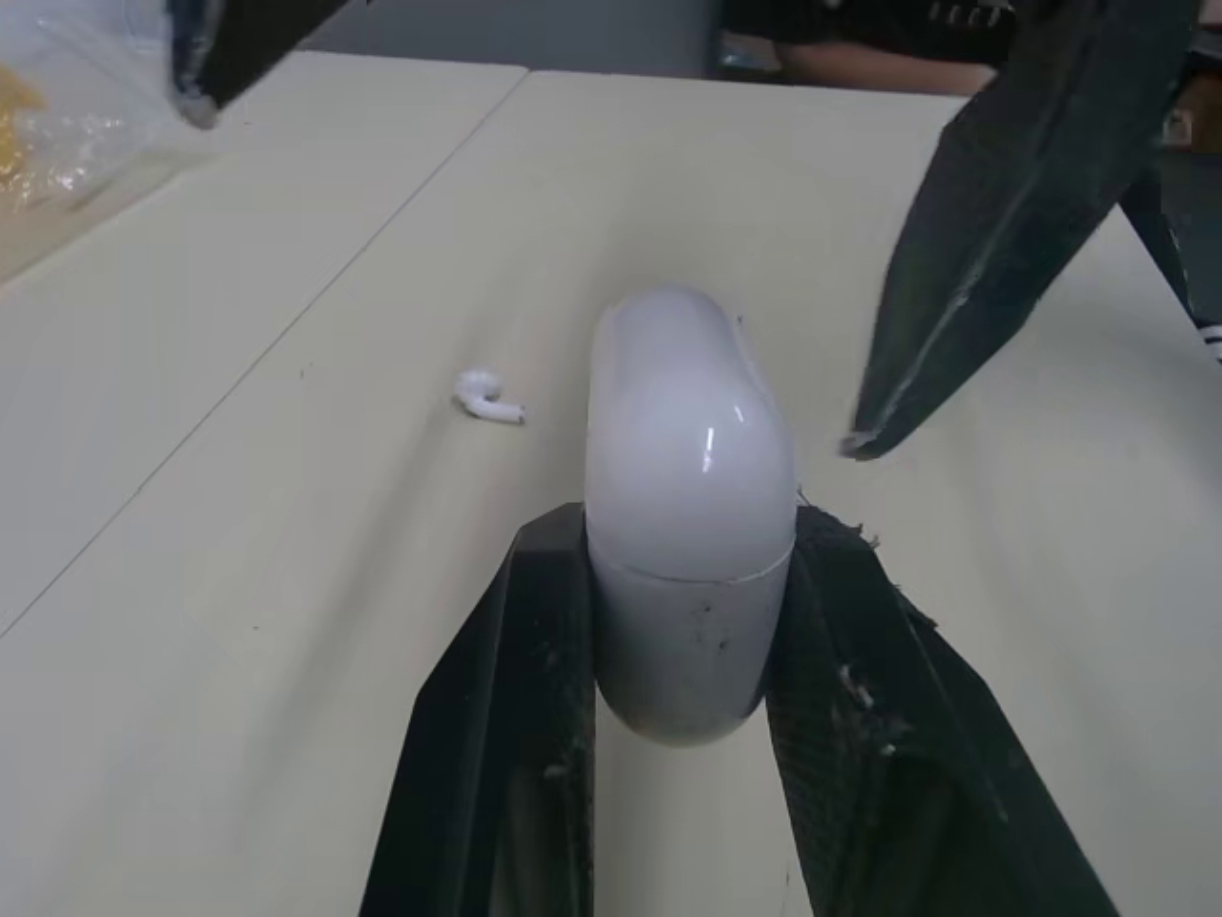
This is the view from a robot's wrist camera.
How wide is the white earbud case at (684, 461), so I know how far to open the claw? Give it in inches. I'd say 0.8 in.
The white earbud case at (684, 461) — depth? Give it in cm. About 6.7 cm from the camera.
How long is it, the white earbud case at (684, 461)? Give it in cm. I'd say 5.1 cm.
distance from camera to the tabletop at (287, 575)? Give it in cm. Close to 22.5 cm.
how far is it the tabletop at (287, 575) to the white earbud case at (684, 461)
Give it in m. About 0.193 m apart.
